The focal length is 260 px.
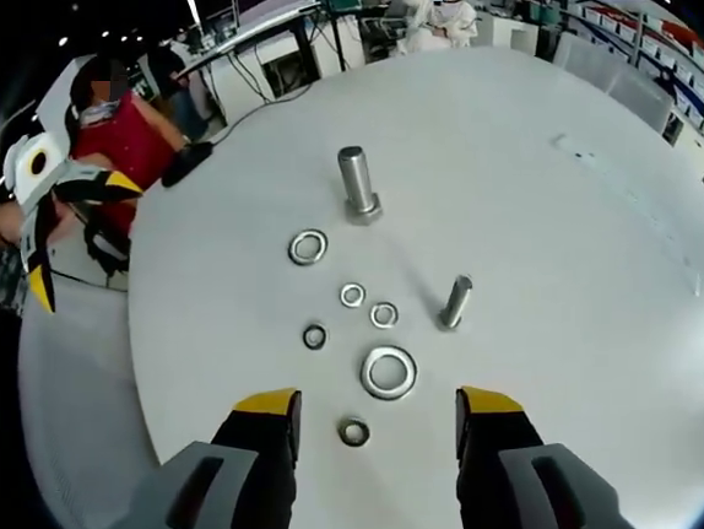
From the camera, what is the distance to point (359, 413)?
0.481 feet

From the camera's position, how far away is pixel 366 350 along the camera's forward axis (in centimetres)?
16.7

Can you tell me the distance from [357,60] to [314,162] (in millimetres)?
2100

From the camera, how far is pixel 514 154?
239 mm

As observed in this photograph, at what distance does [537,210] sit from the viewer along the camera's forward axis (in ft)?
0.64

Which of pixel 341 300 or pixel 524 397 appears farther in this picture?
pixel 341 300

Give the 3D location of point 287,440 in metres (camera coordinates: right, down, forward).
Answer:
(-0.021, 0.055, 0.067)

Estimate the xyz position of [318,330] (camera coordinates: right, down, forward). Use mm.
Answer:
(-24, 47, 181)

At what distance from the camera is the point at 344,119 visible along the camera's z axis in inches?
13.02

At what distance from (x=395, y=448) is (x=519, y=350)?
0.343 feet

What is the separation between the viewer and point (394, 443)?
0.13 metres

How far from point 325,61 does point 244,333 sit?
2160mm

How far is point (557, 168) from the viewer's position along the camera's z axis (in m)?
0.22

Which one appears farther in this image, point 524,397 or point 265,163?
point 265,163

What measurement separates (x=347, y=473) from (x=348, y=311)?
0.11m

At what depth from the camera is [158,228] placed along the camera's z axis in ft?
1.00

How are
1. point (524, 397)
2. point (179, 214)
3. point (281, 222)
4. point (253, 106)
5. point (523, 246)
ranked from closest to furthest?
point (524, 397) → point (523, 246) → point (281, 222) → point (179, 214) → point (253, 106)

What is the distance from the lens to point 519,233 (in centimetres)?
18.7

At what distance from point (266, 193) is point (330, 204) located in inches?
3.35

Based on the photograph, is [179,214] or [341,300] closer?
[341,300]

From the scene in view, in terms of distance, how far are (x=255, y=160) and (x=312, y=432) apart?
1.074 feet

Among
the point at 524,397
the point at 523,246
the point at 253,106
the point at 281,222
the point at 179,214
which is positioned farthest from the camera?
the point at 253,106

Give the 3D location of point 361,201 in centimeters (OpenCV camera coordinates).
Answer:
(0.7, -5.0, 20.3)
